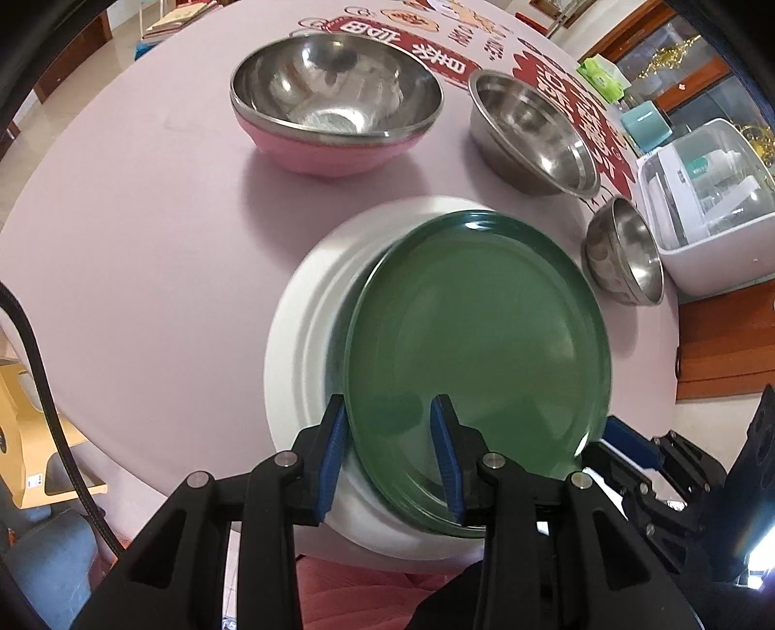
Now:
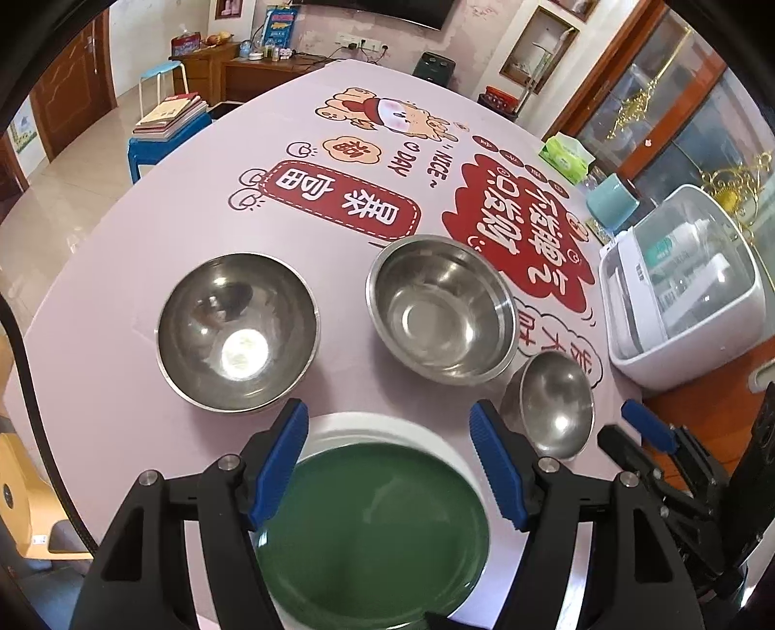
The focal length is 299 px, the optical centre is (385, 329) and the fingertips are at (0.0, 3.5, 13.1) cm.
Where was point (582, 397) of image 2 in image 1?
[652, 252]
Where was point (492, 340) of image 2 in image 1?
[573, 174]
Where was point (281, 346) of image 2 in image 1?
[386, 113]
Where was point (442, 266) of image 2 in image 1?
[520, 108]
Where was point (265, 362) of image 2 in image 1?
[365, 124]
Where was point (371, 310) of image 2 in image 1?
[481, 108]
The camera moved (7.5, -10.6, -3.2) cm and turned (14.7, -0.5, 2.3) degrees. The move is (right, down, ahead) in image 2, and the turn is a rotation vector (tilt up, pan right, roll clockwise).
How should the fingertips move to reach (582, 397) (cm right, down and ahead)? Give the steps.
In image 1: (652, 252)
Lens distortion: too large to triangulate
Depth ≈ 25.6 cm
Right of the camera ≈ 20.5 cm
Down from the camera ≈ 7.1 cm
From the fingertips = (right, down, depth) - fingertips = (20.5, 7.1, 25.6) - (0.0, 3.5, 13.1) = (20.5, 3.6, 12.5) cm
Between the fingers? no
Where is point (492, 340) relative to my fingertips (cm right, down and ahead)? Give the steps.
In image 1: (573, 174)
Lens distortion: too large to triangulate
Depth ≈ 27.8 cm
Right of the camera ≈ 10.4 cm
Down from the camera ≈ 1.1 cm
From the fingertips = (right, down, depth) - fingertips = (10.4, 1.1, 27.8) - (0.0, 3.5, 13.1) = (10.4, -2.4, 14.7) cm
Between the fingers? no
